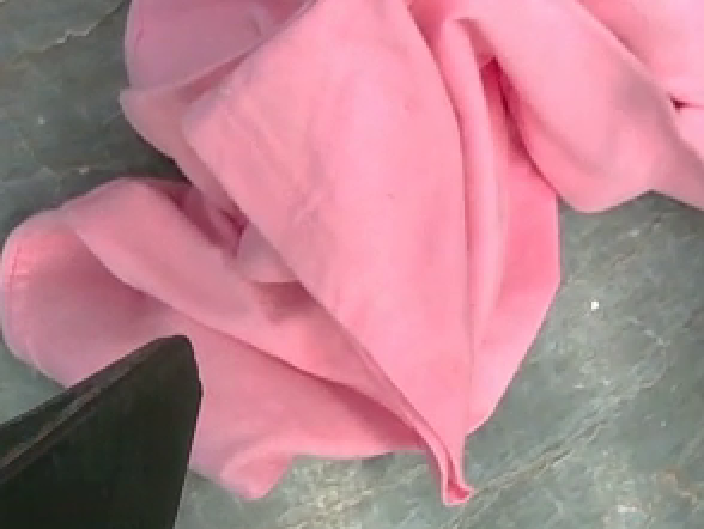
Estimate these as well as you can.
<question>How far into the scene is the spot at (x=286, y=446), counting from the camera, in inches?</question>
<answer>12.8 inches</answer>
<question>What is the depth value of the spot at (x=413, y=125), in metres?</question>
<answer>0.276 metres</answer>
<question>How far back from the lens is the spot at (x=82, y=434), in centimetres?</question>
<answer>11.0 centimetres</answer>
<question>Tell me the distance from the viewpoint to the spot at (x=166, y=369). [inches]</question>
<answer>5.4 inches</answer>
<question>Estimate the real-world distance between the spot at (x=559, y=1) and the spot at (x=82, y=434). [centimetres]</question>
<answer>22.1 centimetres</answer>
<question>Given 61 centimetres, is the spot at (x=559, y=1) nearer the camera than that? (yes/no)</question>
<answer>yes</answer>
